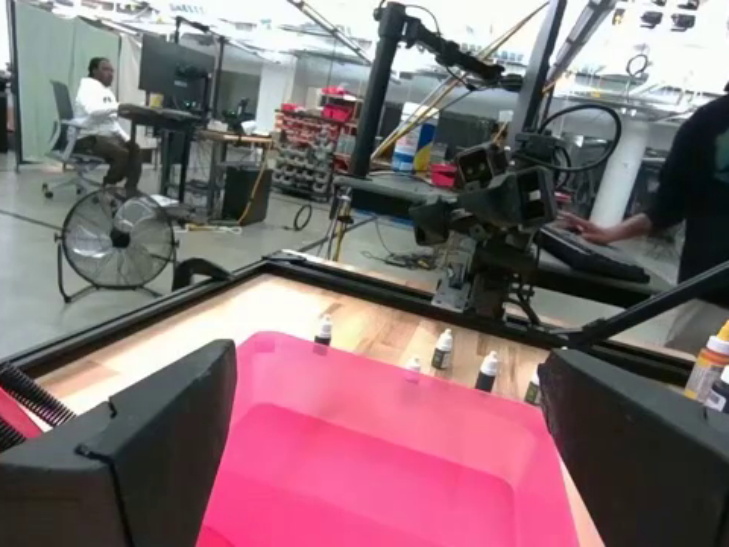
Which sits in front relative to the camera, point (662, 459) or point (255, 47)?
[A] point (662, 459) [B] point (255, 47)
Answer: A
I'd like the distance from the camera to point (541, 213).
[A] 12.0 centimetres [B] 65.3 centimetres [C] 37.1 centimetres [D] 21.1 centimetres
Answer: B
Estimate the camera's range to point (299, 137).
[A] 458.0 centimetres [B] 278.1 centimetres [C] 754.4 centimetres [D] 1242.4 centimetres
Answer: A
Distance to point (372, 310) exceeds distance to point (231, 379) by how much?
[A] 48.3 centimetres [B] 117.3 centimetres [C] 75.3 centimetres [D] 31.0 centimetres
Answer: C
In this picture, how far from the camera is point (667, 465)?
[A] 7.4 centimetres [B] 11.0 centimetres
Answer: A
Measure point (255, 47) to point (231, 379), straight line.
[A] 960.1 centimetres [B] 3453.5 centimetres [C] 1820.9 centimetres [D] 506.3 centimetres
Answer: D
